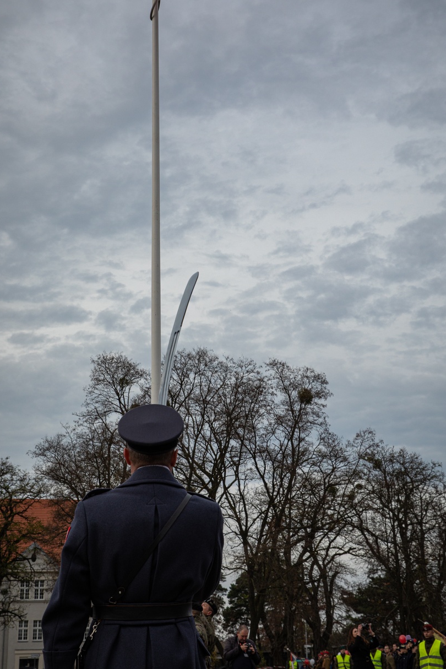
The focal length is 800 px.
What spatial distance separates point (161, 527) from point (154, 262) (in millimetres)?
9391

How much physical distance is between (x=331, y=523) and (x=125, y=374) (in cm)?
1173

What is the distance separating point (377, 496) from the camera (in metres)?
39.6

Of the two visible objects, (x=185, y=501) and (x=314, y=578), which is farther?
(x=314, y=578)

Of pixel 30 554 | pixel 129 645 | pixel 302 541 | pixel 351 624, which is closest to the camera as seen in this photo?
pixel 129 645

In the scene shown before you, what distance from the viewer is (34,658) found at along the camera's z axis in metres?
69.5

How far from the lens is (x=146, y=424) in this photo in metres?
3.69

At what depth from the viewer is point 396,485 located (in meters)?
41.2

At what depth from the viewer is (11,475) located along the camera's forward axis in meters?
46.4

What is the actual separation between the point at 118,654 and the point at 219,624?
250ft

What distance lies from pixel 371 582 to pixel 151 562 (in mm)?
45999

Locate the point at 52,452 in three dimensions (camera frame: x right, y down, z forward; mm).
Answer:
(-8126, 5589, 38220)

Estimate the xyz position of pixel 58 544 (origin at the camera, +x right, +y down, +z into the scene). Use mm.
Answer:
(-7626, 9746, 37409)

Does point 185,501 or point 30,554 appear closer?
point 185,501

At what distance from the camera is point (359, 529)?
3802 cm

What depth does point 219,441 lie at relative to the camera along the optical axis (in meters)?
38.1

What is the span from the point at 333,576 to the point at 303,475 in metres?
5.30

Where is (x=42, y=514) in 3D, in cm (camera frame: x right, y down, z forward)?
(-1541, 1541, 6885)

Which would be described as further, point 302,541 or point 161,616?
point 302,541

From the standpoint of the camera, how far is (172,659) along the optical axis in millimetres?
3333

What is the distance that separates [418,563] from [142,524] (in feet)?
130

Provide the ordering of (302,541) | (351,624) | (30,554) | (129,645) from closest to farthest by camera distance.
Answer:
(129,645), (302,541), (351,624), (30,554)

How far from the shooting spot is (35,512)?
226ft
